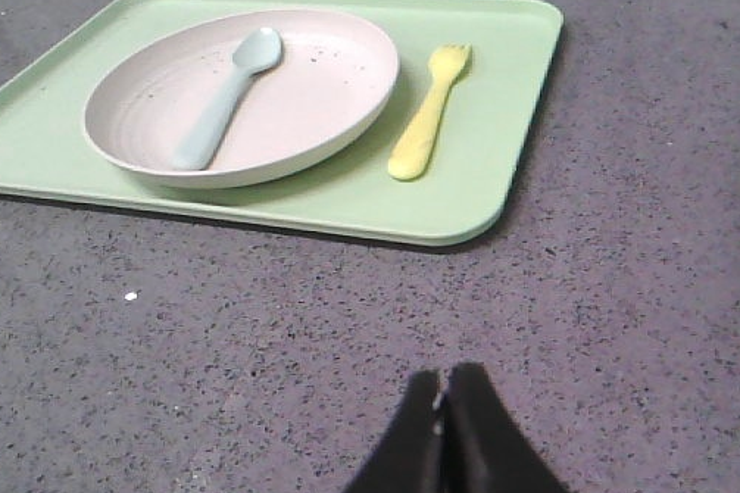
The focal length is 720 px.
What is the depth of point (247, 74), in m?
0.496
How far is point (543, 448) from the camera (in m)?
0.283
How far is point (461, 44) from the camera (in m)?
0.517
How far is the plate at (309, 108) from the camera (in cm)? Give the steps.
Real size: about 19.1 cm
Edges: (84, 135), (397, 65)
Size in pixels = sqrt((397 - 84)^2 + (135 - 65)^2) = 321 px
Distance from the camera = focal length * real size / size in pixels = 720 * 19.1 / 321 = 42.8 cm
